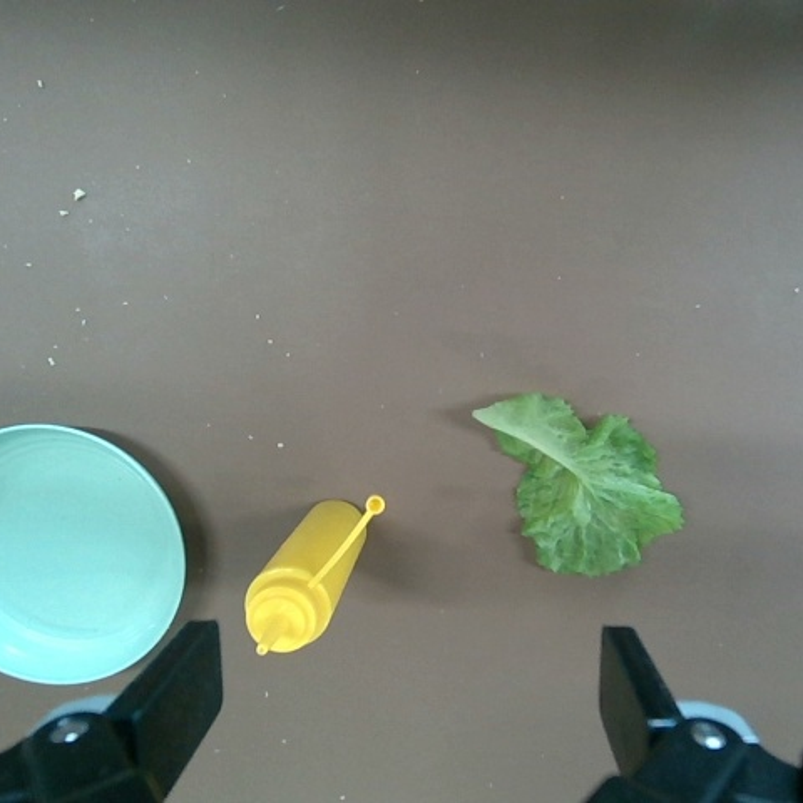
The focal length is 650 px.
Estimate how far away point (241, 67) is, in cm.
44.7
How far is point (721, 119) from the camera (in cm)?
45.1
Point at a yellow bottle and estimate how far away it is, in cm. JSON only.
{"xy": [293, 598], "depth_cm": 34.3}
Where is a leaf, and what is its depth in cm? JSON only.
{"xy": [594, 502], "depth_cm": 46.8}
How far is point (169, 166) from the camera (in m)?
0.46
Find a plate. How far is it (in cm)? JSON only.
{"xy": [51, 542], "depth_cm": 48.8}
